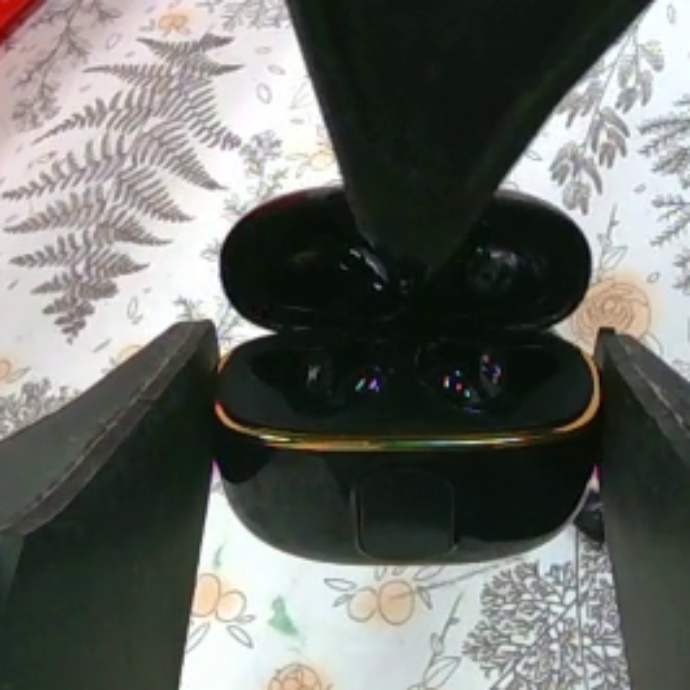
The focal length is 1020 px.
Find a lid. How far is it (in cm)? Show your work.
Position in the image: (297, 260)
Edge pixels: (221, 256), (589, 267)
Size in pixels = √((589 - 221)² + (267 - 256)²) = 368 px
True size ≈ 5.3 cm
Depth = focal length · true size / size in pixels = 1020 · 5.3 / 368 = 14.7 cm
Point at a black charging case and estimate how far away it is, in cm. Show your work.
Position in the image: (405, 421)
Edge pixels: (221, 374), (595, 374)
Size in pixels = 595 - 221 = 374 px
True size ≈ 5.0 cm
Depth = focal length · true size / size in pixels = 1020 · 5.0 / 374 = 13.6 cm
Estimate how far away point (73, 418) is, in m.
0.105
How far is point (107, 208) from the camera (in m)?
0.413
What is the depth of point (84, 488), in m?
0.088
